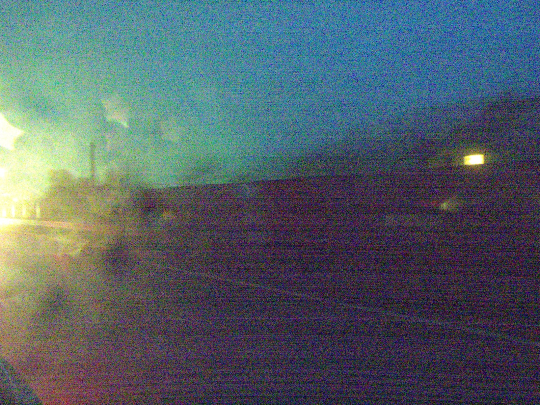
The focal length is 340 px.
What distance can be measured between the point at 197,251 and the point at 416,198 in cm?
673

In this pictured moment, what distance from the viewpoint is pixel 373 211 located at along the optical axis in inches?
280

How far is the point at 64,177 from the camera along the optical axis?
19.1 m

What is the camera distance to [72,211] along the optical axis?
17251 millimetres

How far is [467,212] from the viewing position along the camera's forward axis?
19.4 ft

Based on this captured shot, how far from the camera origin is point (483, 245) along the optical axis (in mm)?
5786

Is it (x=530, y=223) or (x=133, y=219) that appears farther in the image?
(x=133, y=219)

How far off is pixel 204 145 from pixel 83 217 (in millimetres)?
9128

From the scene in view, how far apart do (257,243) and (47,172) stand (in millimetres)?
17075

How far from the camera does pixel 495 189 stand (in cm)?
565

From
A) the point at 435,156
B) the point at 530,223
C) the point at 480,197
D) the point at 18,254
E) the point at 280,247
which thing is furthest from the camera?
the point at 435,156

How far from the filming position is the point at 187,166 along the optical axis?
11.3m

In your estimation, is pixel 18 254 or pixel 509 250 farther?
pixel 18 254

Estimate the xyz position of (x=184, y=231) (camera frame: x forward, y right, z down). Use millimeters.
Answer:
(9700, -2471, 801)

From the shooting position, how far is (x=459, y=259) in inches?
199

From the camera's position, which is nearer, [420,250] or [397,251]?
[420,250]

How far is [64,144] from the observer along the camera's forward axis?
3464mm

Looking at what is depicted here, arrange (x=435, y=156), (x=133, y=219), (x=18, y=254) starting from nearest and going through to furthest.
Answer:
(x=18, y=254) < (x=133, y=219) < (x=435, y=156)

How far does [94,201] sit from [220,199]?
26.8 ft

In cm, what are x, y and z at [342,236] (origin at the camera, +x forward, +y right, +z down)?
(758, 163, 74)

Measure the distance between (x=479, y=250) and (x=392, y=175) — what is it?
2.03 metres

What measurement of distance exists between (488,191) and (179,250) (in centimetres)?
868

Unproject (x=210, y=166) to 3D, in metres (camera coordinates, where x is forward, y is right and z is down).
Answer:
(10.70, -1.90, -1.12)
